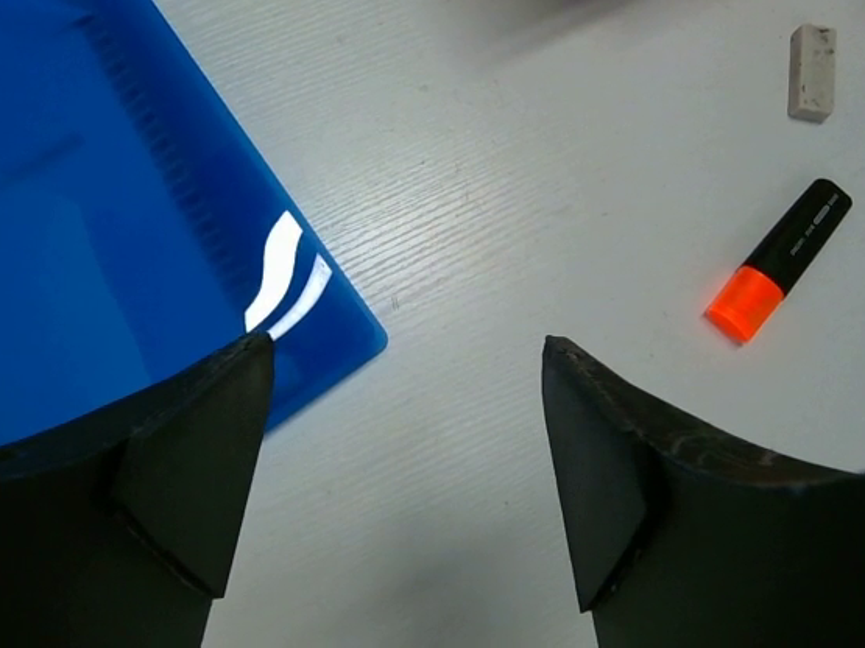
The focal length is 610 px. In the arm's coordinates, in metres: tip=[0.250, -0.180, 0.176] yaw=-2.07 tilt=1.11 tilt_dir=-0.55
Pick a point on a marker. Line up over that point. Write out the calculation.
Marker: at (761, 282)
Spot straight below the gripper: (387, 385)
Error right in the image: about 0.194 m
Error up in the image: about 0.052 m
Image right, in the arm's axes = (cos(yaw), sin(yaw)) = (cos(-2.07), sin(-2.07)) = (-0.479, -0.878)
Image up, in the arm's axes = (-sin(yaw), cos(yaw)) = (0.878, -0.479)
Move = error right * image right + error up * image up = 0.194 * (-0.479, -0.878) + 0.052 * (0.878, -0.479) = (-0.047, -0.195) m
Goal = tip + move = (0.250, -0.180) + (-0.047, -0.195) = (0.203, -0.375) m
Distance to move = sqrt((-0.047)^2 + (-0.195)^2) = 0.201 m
Lined up before moving (within 0.02 m)? 0.201 >= 0.02, so no
